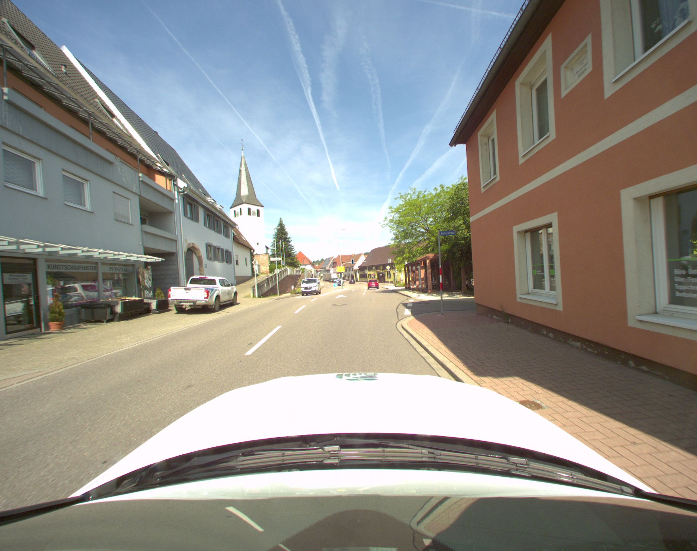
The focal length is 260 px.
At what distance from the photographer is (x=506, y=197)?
629 centimetres

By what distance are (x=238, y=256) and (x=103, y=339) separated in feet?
88.6

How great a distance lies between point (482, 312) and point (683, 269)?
5.64 metres

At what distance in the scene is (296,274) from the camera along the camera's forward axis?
56.8m

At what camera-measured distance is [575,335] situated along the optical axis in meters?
4.30

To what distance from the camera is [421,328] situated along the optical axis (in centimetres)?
673

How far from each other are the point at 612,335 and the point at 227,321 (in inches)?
412

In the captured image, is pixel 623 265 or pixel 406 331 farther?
pixel 406 331

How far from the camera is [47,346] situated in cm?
655

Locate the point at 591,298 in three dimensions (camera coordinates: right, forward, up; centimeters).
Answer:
(361, 396, -37)

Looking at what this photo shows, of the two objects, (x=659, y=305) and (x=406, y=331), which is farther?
(x=406, y=331)

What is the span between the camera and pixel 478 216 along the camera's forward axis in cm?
803

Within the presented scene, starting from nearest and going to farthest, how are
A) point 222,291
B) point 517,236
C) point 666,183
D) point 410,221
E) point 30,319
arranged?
point 666,183 → point 517,236 → point 30,319 → point 222,291 → point 410,221

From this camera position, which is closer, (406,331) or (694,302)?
(694,302)

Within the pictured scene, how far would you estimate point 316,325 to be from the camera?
8016mm

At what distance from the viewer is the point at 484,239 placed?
766 centimetres

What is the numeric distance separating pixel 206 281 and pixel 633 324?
15.4 meters

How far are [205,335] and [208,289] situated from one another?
18.4 ft

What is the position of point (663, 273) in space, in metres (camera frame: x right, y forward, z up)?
(3.73, 3.13, 0.01)

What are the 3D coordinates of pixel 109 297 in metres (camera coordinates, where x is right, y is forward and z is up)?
(-11.20, 11.98, -1.09)

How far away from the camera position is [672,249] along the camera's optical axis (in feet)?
9.76

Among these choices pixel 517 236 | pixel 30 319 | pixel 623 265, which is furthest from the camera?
pixel 30 319

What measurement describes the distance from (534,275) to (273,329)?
21.8 feet
